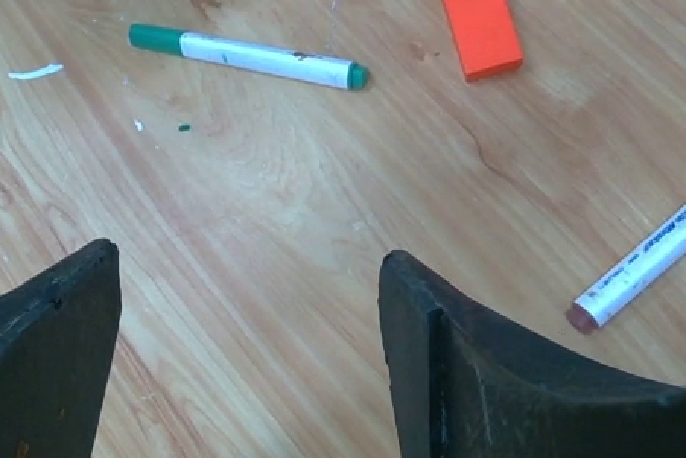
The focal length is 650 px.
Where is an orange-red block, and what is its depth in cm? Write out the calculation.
Pixel: (487, 44)
Edges: (450, 28), (508, 10)
Size in pixels = √((508 − 450)² + (28 − 10)²) = 61 px
True size ≈ 2.5 cm
Depth = focal length × true size ÷ size in pixels = 650 × 2.5 ÷ 61 = 26.6 cm
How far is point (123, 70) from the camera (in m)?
0.338
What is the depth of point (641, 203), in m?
0.265
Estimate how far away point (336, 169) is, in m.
0.300
